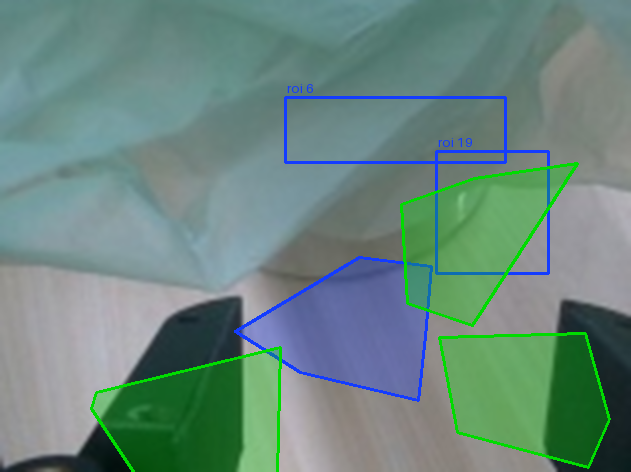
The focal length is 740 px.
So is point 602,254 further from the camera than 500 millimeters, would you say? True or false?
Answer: false
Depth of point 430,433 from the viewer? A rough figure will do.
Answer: 261 millimeters
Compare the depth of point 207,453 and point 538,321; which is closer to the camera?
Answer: point 207,453
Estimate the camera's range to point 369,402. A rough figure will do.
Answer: 269 millimeters
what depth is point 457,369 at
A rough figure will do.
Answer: 272 millimeters
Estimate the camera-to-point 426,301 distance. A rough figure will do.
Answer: 287 millimeters
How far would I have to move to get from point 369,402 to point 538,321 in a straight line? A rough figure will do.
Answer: 72 millimeters
